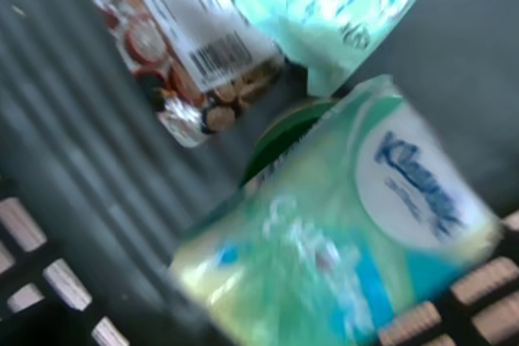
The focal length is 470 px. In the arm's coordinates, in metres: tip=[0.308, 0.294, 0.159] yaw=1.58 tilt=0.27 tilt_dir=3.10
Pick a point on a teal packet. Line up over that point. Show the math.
Teal packet: at (353, 229)
Spot straight below the gripper: (297, 277)
Error right in the image: about 0.014 m
Error up in the image: about 0.012 m
Image right, in the arm's axes = (cos(yaw), sin(yaw)) = (cos(1.58), sin(1.58)) = (-0.009, 1.000)
Image up, in the arm's axes = (-sin(yaw), cos(yaw)) = (-1.000, -0.009)
Move = error right * image right + error up * image up = 0.014 * (-0.009, 1.000) + 0.012 * (-1.000, -0.009) = (-0.012, 0.014) m
Goal = tip + move = (0.308, 0.294) + (-0.012, 0.014) = (0.296, 0.308) m
Length of the move = sqrt((-0.012)^2 + 0.014^2) = 0.018 m
Lined up to begin with (within 0.02 m)? 0.018 < 0.02, so yes
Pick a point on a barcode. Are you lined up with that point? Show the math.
Barcode: at (224, 55)
Spot straight below the gripper: (297, 277)
Error right in the image: about -0.028 m
Error up in the image: about 0.057 m
Image right, in the arm's axes = (cos(yaw), sin(yaw)) = (cos(1.58), sin(1.58)) = (-0.009, 1.000)
Image up, in the arm's axes = (-sin(yaw), cos(yaw)) = (-1.000, -0.009)
Move = error right * image right + error up * image up = -0.028 * (-0.009, 1.000) + 0.057 * (-1.000, -0.009) = (-0.057, -0.029) m
Goal = tip + move = (0.308, 0.294) + (-0.057, -0.029) = (0.251, 0.265) m
Length of the move = sqrt((-0.057)^2 + (-0.029)^2) = 0.064 m
Lined up (within 0.02 m)? 0.064 >= 0.02, so no
